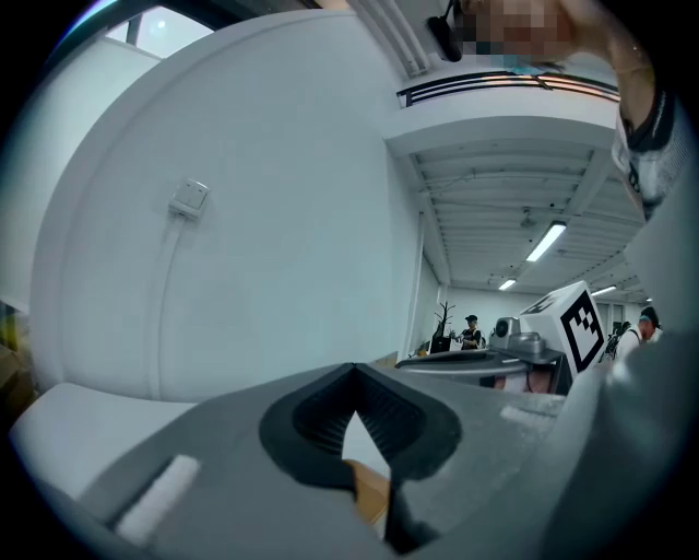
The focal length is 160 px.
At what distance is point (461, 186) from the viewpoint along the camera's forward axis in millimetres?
1541

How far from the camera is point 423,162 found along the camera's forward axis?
1420 millimetres

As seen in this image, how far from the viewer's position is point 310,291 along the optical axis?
62.5 centimetres

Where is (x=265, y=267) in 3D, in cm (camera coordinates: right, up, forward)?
(-26.8, 4.6, 47.5)

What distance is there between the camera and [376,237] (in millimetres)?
1021

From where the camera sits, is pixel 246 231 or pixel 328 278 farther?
pixel 328 278

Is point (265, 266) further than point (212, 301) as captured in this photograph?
Yes

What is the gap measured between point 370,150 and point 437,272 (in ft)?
11.950

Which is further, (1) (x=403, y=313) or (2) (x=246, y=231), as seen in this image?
(1) (x=403, y=313)

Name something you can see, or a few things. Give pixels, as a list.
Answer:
- container (372,494)

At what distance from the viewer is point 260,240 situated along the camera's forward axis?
0.453 meters

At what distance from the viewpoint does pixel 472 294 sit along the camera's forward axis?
427.6cm

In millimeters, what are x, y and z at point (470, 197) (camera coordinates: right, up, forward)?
(1456, 1052, 1650)

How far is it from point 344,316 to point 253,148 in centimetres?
77.1

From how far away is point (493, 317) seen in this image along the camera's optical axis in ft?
12.923

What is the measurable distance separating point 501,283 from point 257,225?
18.157ft

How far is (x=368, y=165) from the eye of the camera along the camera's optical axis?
90.4 centimetres

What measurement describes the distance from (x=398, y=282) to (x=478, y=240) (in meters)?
2.220
